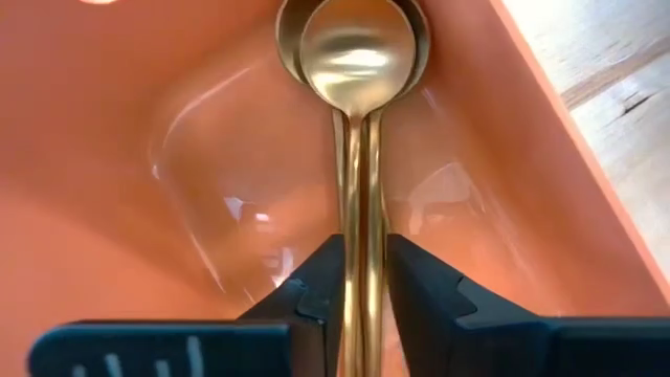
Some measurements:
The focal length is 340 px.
**Question:** how much sideways and how much vertical for the gripper to target the orange tray @ (125, 125)
Use cm. Roughly is fine. Format: JSON Count right and up as positive.
**Answer:** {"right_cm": -8, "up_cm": 4}

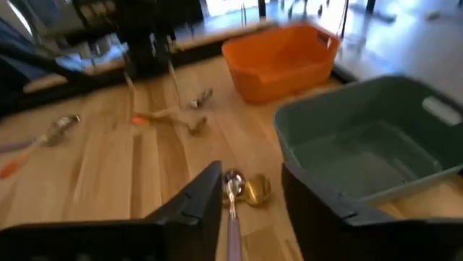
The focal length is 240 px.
**Question:** how much sideways and how much vertical for the gripper to target the lavender-handled spoon @ (233, 206)
Use cm. Roughly is fine. Format: JSON Count right and up as positive.
**Answer:** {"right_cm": -1, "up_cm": -14}

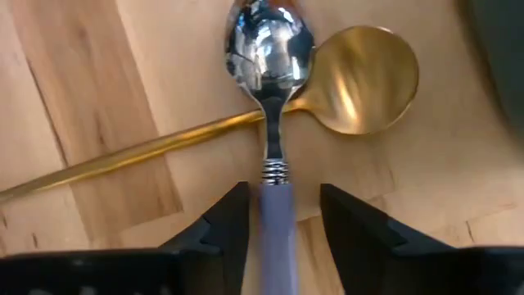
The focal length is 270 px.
**Question:** how much sideways and how much vertical for the gripper to target the gold spoon @ (359, 78)
Use cm. Roughly is fine. Format: JSON Positive means right and up.
**Answer:** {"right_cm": 2, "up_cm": 5}

